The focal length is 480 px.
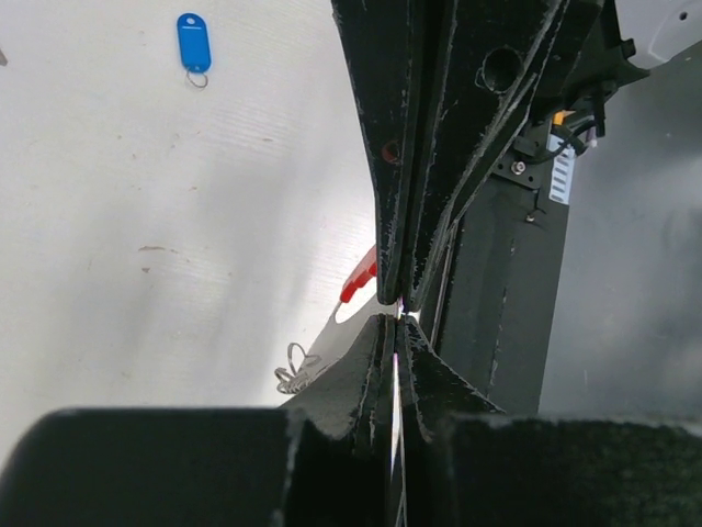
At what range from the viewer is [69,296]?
14.07 inches

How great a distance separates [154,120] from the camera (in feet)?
1.26

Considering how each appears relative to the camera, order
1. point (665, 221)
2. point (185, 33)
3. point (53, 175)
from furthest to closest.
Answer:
point (665, 221) → point (185, 33) → point (53, 175)

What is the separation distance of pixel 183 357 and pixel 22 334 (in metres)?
0.10

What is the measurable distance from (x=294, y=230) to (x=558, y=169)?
305 mm

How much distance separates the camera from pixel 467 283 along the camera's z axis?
0.46 meters

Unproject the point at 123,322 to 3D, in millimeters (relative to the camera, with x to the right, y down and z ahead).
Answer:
(-166, 43, 367)

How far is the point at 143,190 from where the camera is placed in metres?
0.38

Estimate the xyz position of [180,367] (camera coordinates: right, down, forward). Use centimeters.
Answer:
(-12.9, 7.9, 37.7)

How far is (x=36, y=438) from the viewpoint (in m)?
0.04

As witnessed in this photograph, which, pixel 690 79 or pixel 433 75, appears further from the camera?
pixel 690 79

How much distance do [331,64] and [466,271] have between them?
0.23 m

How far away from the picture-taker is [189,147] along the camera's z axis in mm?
390

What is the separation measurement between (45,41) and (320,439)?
425 millimetres

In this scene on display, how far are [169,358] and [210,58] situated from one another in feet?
0.78

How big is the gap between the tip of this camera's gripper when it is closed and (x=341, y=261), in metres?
0.28

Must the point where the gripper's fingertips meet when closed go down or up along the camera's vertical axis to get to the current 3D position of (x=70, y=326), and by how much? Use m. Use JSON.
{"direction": "down", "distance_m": 0.025}

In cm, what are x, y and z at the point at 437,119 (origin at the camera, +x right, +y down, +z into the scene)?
(2.0, -3.4, 11.1)

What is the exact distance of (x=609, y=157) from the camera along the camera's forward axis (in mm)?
537

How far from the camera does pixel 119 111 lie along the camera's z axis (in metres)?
0.38

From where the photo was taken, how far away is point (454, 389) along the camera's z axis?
0.278ft

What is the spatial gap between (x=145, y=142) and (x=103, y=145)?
2.8 cm

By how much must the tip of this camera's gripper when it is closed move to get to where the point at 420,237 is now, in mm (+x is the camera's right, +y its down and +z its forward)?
(5, -27, -17)

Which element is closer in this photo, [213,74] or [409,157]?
[409,157]

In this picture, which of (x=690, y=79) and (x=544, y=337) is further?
(x=690, y=79)

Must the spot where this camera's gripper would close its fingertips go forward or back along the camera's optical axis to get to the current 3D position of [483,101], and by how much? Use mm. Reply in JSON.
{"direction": "back", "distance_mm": 44}

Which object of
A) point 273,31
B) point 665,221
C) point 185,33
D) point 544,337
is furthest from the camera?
point 665,221
